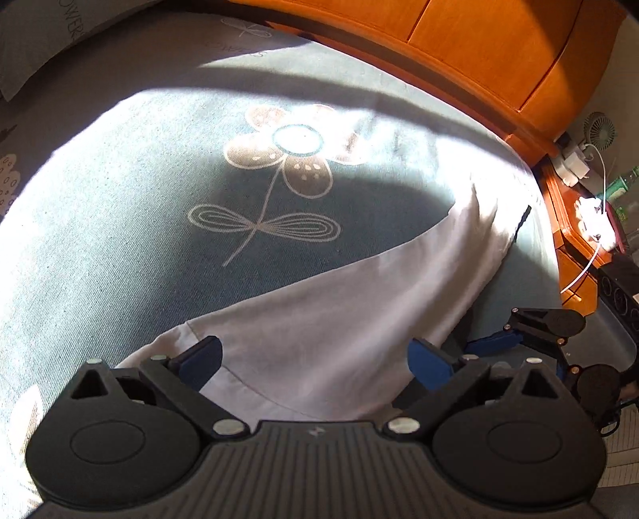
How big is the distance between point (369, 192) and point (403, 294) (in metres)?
0.11

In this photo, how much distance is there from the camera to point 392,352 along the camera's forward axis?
8.22 inches

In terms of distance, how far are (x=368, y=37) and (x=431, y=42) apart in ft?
0.38

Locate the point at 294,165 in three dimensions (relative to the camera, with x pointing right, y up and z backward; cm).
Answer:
(-2.3, 10.2, -27.8)

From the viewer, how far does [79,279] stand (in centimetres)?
17.6

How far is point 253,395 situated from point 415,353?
0.359 feet

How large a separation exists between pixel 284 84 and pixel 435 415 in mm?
399

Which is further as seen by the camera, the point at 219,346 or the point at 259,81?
the point at 259,81

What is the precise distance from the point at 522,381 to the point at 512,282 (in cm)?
29.0

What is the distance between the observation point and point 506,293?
0.960ft

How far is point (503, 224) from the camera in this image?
33.7 centimetres

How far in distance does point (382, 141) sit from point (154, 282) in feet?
0.96

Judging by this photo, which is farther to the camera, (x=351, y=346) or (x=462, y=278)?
(x=462, y=278)

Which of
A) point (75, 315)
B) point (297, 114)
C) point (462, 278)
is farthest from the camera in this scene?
point (297, 114)

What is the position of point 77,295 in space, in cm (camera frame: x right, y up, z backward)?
(-18.2, -1.9, -17.1)

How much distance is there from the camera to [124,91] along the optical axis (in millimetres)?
265

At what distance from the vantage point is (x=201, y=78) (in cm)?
30.7

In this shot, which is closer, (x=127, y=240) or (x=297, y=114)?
(x=127, y=240)

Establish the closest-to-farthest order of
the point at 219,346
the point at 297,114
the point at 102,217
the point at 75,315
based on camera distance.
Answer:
the point at 219,346
the point at 75,315
the point at 102,217
the point at 297,114

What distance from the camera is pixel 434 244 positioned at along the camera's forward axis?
27.5 cm

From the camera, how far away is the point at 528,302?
29.9 cm

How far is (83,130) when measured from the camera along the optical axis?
227 millimetres

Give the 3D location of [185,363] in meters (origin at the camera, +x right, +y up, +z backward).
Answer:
(-0.050, -0.036, -0.102)
